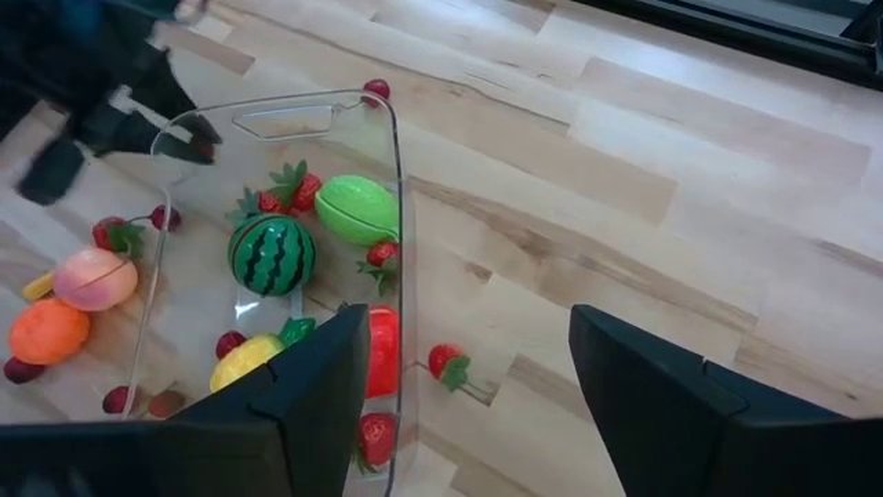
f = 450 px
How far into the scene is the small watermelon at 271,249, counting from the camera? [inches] 12.5
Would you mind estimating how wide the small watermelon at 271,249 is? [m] 0.060
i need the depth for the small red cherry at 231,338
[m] 0.337
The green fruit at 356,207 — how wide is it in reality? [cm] 6.1
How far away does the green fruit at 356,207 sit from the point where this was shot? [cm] 33.2
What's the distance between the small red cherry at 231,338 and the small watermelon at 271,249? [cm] 8.1
